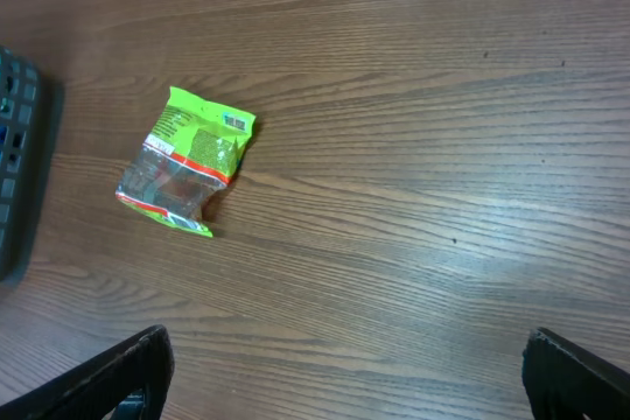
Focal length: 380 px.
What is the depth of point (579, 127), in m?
0.32
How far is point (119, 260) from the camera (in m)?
0.51
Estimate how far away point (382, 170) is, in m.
0.39
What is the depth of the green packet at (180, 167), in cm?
46.0
